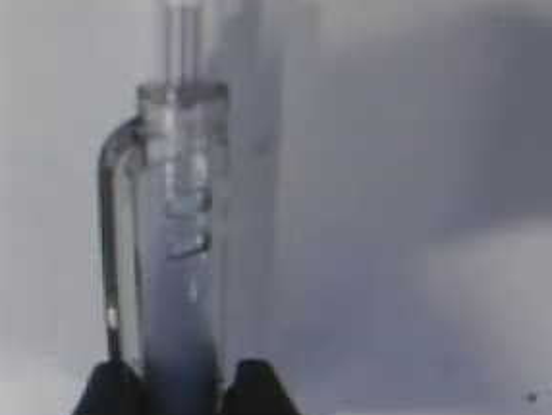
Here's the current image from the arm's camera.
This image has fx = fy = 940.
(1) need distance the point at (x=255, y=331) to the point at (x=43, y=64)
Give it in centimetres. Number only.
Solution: 4.8
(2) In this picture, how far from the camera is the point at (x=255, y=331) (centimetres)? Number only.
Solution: 13.7
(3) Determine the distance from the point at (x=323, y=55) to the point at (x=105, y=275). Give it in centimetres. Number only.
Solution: 4.3
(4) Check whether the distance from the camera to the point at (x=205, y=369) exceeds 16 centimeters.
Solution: No
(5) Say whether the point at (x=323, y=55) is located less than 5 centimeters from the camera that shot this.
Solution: No
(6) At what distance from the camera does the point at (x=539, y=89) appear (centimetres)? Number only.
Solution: 12.7
